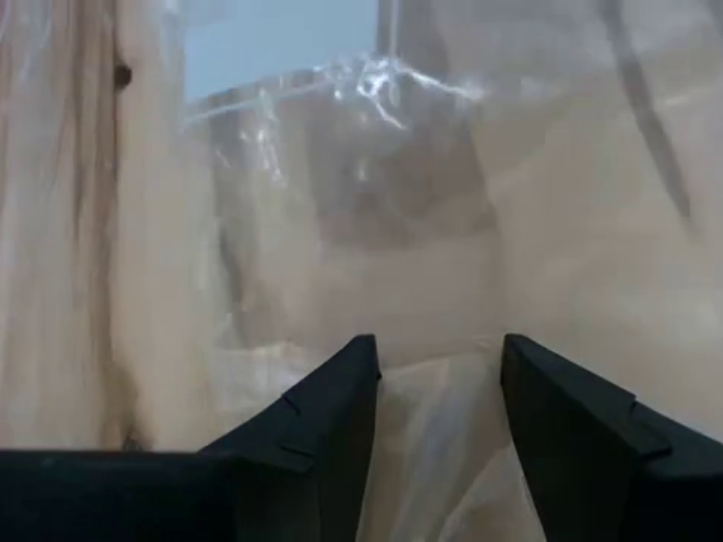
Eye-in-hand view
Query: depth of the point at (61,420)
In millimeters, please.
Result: 107 mm
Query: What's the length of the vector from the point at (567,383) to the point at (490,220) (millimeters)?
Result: 49 mm
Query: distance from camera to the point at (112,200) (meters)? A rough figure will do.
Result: 0.12 m
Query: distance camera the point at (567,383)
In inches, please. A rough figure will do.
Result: 3 in
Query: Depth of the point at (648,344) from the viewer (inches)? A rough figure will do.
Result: 4 in
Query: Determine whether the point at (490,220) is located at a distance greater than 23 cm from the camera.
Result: no
